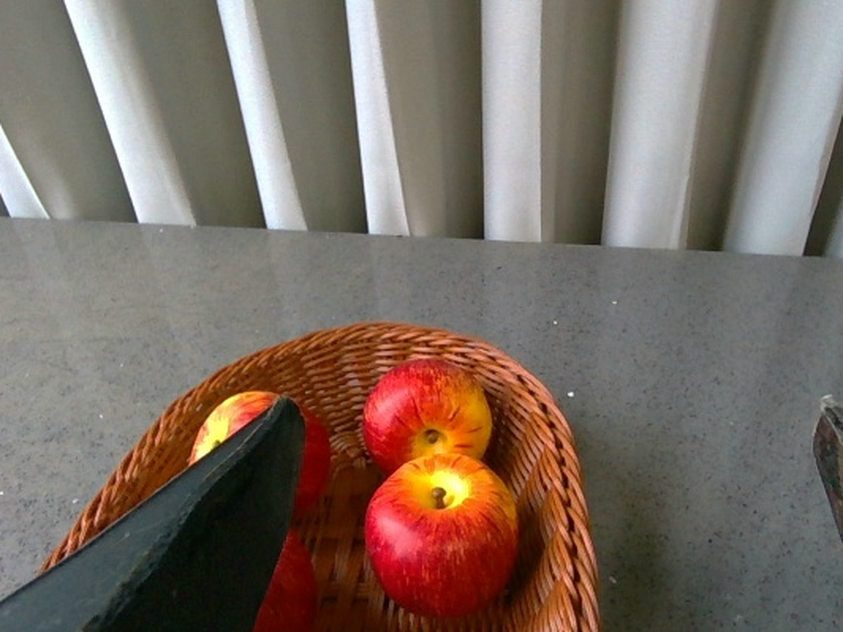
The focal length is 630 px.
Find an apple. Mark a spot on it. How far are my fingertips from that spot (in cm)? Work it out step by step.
Where the fingertips would meet: at (551, 421), depth ≈ 10.2 cm
Apple: at (442, 515), depth ≈ 27.4 cm
Forward = object depth − fingertip depth = 27.4 − 10.2 = 17.2 cm
Right of the fingertips ≈ -3.2 cm
Down from the fingertips ≈ 7.7 cm
Total distance = √(forward² + right² + down²) = √(17.2² + (-3.2)² + 7.7²) = 19.1 cm
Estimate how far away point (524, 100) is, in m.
0.601
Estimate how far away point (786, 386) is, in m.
0.486
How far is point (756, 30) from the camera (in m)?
0.589
